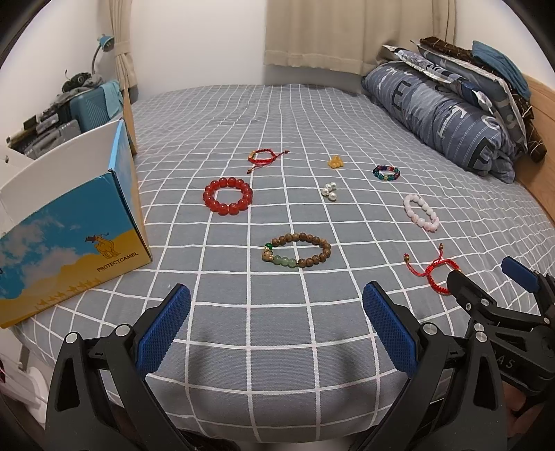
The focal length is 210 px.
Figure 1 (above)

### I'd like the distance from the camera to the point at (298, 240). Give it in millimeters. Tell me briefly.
The point at (298, 240) sits about 238mm away.

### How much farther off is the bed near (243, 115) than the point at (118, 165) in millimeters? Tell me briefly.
It's 553mm farther away.

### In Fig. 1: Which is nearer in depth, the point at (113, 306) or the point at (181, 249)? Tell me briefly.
Looks like the point at (113, 306).

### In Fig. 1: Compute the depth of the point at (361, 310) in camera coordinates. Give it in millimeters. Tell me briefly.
Estimated at 167mm.

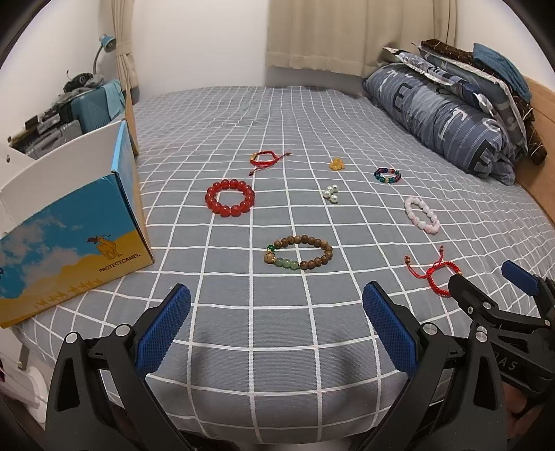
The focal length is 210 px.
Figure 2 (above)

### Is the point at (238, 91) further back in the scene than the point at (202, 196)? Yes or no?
yes

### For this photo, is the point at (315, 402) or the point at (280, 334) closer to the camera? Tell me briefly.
The point at (315, 402).

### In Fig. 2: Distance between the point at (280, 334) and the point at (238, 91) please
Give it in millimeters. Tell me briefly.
Just about 1164mm.

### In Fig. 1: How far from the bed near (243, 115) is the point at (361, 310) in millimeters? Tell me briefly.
Best guess: 760mm.

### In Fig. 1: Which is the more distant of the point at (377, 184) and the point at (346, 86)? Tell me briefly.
My answer is the point at (346, 86).

